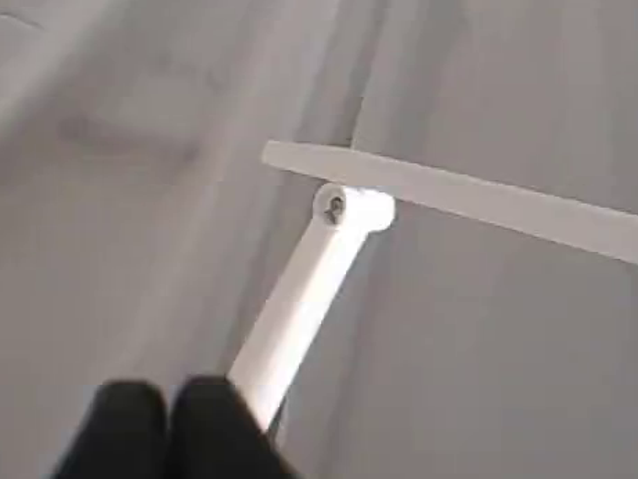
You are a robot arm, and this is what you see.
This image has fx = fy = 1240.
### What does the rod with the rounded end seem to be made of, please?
Smooth, hard plastic, it seems

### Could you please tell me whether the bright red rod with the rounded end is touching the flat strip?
The rod with the rounded end is white, not red, and its end appears to meet the flat strip.

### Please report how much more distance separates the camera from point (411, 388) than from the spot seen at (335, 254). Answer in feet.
Approx. 3.5 ft.

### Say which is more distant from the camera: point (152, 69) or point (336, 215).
Point (152, 69).

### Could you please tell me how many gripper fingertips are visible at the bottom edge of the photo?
There are two gripper fingertips visible.

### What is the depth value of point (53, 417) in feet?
Approx. 5.0 ft.

